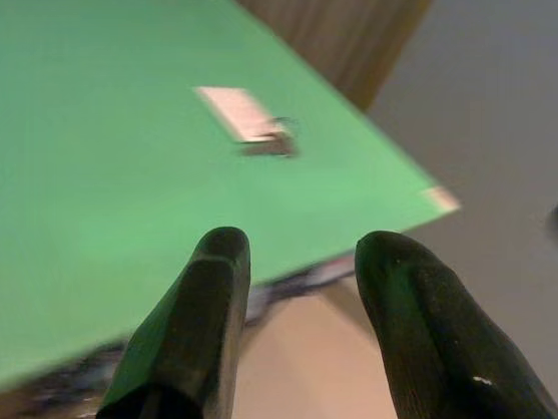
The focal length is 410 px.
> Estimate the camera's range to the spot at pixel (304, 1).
About 83.3cm
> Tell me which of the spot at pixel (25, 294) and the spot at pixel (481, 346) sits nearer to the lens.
The spot at pixel (481, 346)
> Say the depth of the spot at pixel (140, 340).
About 6.3cm
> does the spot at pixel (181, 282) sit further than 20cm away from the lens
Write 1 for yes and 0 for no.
0
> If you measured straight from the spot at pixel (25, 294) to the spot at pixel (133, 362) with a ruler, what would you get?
About 14.0cm
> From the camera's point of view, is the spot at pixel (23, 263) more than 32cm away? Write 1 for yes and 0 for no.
0
